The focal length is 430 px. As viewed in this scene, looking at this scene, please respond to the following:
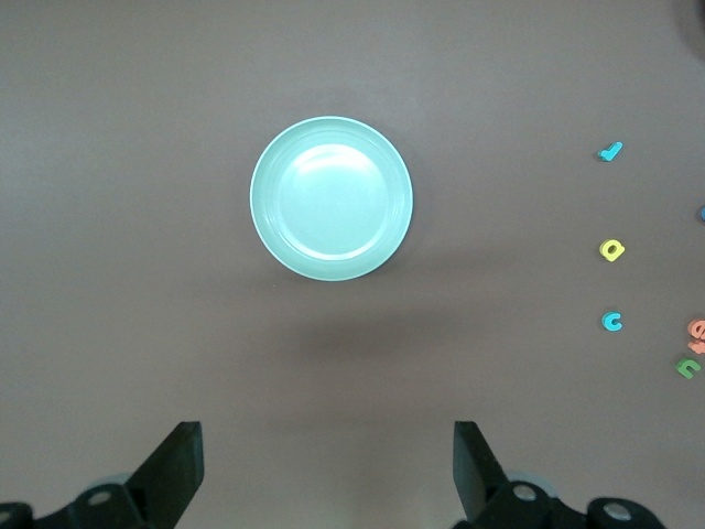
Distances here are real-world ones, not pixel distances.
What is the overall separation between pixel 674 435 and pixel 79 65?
3.040ft

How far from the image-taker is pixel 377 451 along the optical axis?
0.613 m

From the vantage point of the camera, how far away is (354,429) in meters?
0.607

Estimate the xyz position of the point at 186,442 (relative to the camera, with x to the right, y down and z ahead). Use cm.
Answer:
(-5.4, 5.5, 13.5)

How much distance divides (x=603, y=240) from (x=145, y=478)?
0.576m

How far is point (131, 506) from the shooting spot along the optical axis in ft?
0.334

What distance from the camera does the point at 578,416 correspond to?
0.594 m

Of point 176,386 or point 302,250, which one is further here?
point 176,386

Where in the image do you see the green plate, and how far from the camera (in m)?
(331, 197), 0.535 m

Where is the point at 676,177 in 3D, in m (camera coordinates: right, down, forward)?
(0.398, -0.113, 0.525)

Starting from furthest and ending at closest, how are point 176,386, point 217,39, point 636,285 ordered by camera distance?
point 176,386, point 636,285, point 217,39

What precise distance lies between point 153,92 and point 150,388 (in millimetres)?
398

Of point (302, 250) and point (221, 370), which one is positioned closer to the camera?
point (302, 250)

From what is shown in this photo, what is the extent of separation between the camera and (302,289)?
1.859 ft

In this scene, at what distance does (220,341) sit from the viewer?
585 mm

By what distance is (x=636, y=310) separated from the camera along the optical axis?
0.561 m

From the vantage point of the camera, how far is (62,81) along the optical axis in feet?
1.708

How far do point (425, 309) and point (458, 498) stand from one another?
0.974 ft
